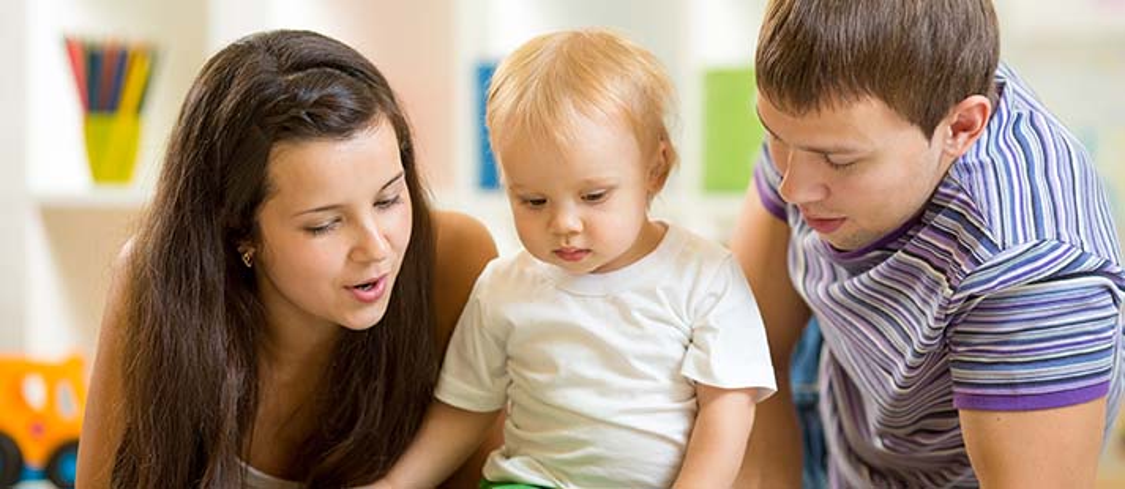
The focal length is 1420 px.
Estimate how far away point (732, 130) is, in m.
2.453
